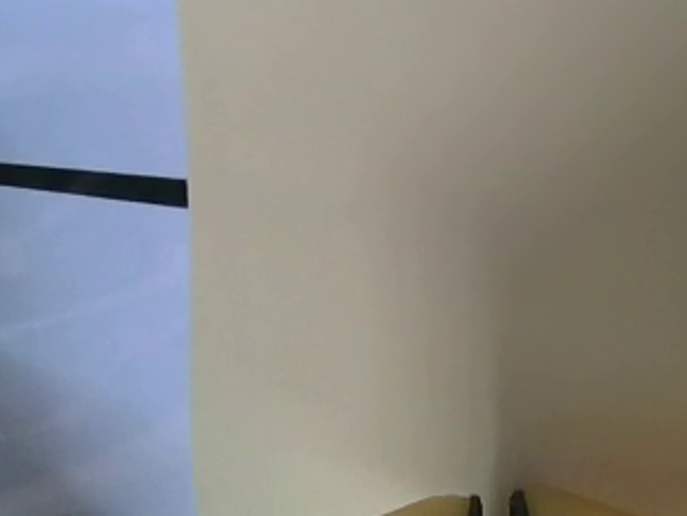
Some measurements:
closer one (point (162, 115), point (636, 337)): point (636, 337)
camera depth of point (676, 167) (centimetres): 7.0
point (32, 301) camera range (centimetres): 16.2
